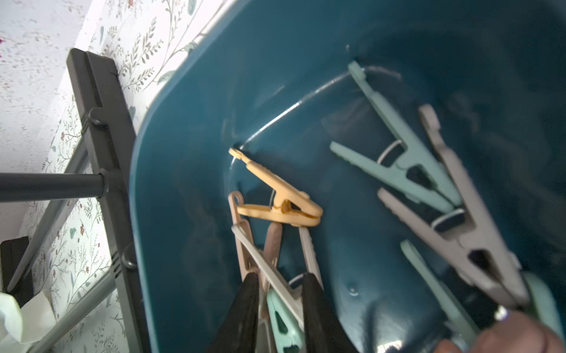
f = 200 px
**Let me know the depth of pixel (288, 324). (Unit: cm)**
11.1

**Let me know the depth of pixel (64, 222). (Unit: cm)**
37.1

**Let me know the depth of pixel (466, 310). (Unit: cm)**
8.2

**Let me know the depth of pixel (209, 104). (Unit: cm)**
10.8

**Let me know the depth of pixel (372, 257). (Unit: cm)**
10.4

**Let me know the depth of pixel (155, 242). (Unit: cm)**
10.8

